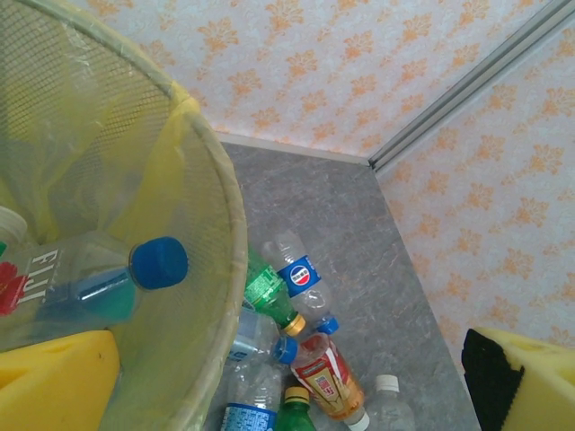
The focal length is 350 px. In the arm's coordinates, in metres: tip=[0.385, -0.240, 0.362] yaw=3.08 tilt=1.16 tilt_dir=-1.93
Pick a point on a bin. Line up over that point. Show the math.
Bin: at (109, 147)
Where the gripper would land: (201, 383)
Gap right in the image ≈ -0.063 m
Gap up in the image ≈ 0.151 m
Image right, in the arm's axes = (cos(yaw), sin(yaw)) = (cos(3.08), sin(3.08)) = (-0.998, 0.062)
Image up, in the arm's axes = (-sin(yaw), cos(yaw)) = (-0.062, -0.998)
Move = gap right × image right + gap up × image up = -0.063 × (-0.998, 0.062) + 0.151 × (-0.062, -0.998) = (0.054, -0.155) m
New position = tip + move = (0.385, -0.240) + (0.054, -0.155) = (0.439, -0.395) m
Length of the move = √(0.054² + (-0.155)²) = 0.164 m
Lined up before moving (within 0.02 m)? 0.164 ≥ 0.02, so no
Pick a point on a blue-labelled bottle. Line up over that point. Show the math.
Blue-labelled bottle: at (310, 294)
Where the gripper would land: (201, 383)
Gap right in the image ≈ 0.225 m
Gap up in the image ≈ 0.171 m
Image right, in the arm's axes = (cos(yaw), sin(yaw)) = (cos(3.08), sin(3.08)) = (-0.998, 0.062)
Image up, in the arm's axes = (-sin(yaw), cos(yaw)) = (-0.062, -0.998)
Move = gap right × image right + gap up × image up = 0.225 × (-0.998, 0.062) + 0.171 × (-0.062, -0.998) = (-0.235, -0.157) m
New position = tip + move = (0.385, -0.240) + (-0.235, -0.157) = (0.150, -0.397) m
Length of the move = √((-0.235)² + (-0.157)²) = 0.283 m
Lined up before moving (within 0.02 m)? 0.283 ≥ 0.02, so no
